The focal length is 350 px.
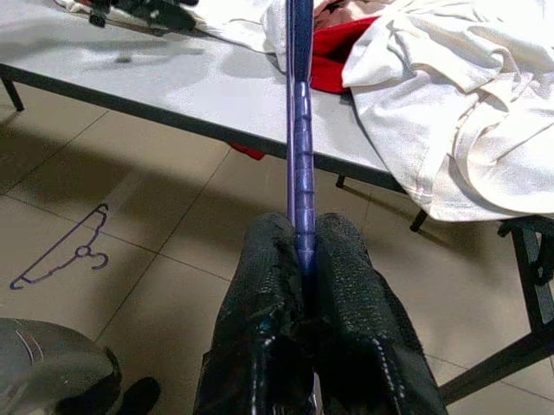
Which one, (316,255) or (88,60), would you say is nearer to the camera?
(316,255)

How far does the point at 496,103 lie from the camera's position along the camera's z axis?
0.252 m

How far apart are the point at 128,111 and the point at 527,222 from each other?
341 mm

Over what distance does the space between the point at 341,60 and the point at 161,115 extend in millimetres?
182

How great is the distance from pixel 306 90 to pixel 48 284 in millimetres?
1077

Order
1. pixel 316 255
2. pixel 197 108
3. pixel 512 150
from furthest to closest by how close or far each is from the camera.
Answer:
pixel 197 108, pixel 512 150, pixel 316 255

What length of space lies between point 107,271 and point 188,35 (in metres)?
0.797

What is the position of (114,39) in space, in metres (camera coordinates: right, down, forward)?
(-0.176, -0.177, 0.368)

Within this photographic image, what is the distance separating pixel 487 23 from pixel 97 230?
1105 millimetres

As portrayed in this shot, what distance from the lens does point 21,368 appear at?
13.05 inches

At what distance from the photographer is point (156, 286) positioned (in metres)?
0.956

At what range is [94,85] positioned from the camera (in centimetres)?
30.8

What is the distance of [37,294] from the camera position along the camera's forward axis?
36.16 inches

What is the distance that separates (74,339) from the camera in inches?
17.19

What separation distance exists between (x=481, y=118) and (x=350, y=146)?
3.84 inches

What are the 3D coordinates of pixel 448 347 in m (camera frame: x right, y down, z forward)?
(0.441, 0.371, 0.890)

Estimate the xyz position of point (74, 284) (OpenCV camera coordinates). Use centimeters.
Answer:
(-56.3, 22.3, 94.5)

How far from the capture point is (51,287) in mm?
934

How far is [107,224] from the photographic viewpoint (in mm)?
1085

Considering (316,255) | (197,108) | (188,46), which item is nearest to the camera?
(316,255)

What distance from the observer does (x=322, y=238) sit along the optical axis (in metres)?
0.080

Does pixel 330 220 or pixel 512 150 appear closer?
pixel 330 220

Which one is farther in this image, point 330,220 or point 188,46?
point 188,46
